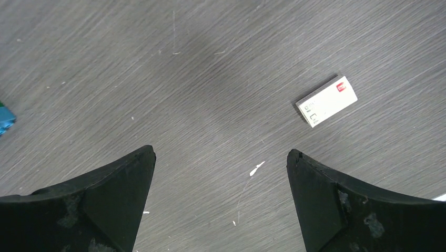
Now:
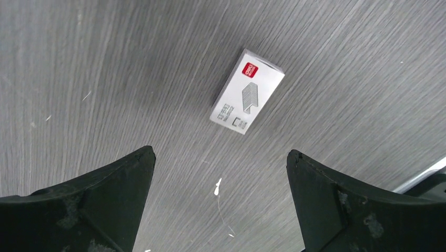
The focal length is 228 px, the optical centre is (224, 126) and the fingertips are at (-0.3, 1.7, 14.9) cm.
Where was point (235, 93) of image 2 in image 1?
[322, 98]
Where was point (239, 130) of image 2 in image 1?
[311, 123]
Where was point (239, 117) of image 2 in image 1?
[316, 114]
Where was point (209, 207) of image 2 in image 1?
[237, 185]
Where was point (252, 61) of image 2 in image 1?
[344, 82]
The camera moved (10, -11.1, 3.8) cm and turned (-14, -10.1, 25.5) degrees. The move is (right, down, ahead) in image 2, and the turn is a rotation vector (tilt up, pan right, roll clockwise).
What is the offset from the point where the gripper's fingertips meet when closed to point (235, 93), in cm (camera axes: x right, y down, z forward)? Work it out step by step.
Match in image 1: (322, 98)
Lens distortion: small
With the camera's turn undone = (322, 98) rotated by (14, 10.1, -25.5) degrees = (344, -24)
Disparity in y = -24 - 93 = -117 px
Pixels from centre = -24 - 126 = -150 px
Depth = (focal length × move down - pixels from centre × move ahead) / disparity = (228 × (-11.1) - (-150) × 3.8) / (-117) = (-2530.8 - (-570)) / (-117) = -1960.8 / (-117) = 16.8 cm
Right of the camera = (x - centre x) × depth / focal length = (235 - 224) × 16.8 / 228 = 0.8 cm
Down from the camera = (y - centre y) × depth / focal length = (93 - 126) × 16.8 / 228 = -2.4 cm
Offset = (right, down, depth) - fingertips = (0.8, -2.4, 16.8) - (-0.3, 1.7, 14.9) = (1.1, -4.1, 1.9) cm
Would the fingertips close on that exact spot? no
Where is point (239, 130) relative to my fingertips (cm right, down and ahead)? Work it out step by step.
Match in image 1: (311, 123)
Lens distortion: small
With the camera's turn undone = (311, 123) rotated by (14, 10.1, -25.5) degrees = (342, 12)
Disparity in y = 12 - 130 = -118 px
Pixels from centre = 12 - 126 = -114 px
Depth = (focal length × move down - pixels from centre × move ahead) / disparity = (228 × (-11.1) - (-114) × 3.8) / (-118) = (-2530.8 - (-433.2)) / (-118) = -2097.6 / (-118) = 17.8 cm
Right of the camera = (x - centre x) × depth / focal length = (239 - 224) × 17.8 / 228 = 1.2 cm
Down from the camera = (y - centre y) × depth / focal length = (130 - 126) × 17.8 / 228 = 0.3 cm
Offset = (right, down, depth) - fingertips = (1.2, 0.3, 17.8) - (-0.3, 1.7, 14.9) = (1.5, -1.4, 2.9) cm
Would the fingertips close on that exact spot? no
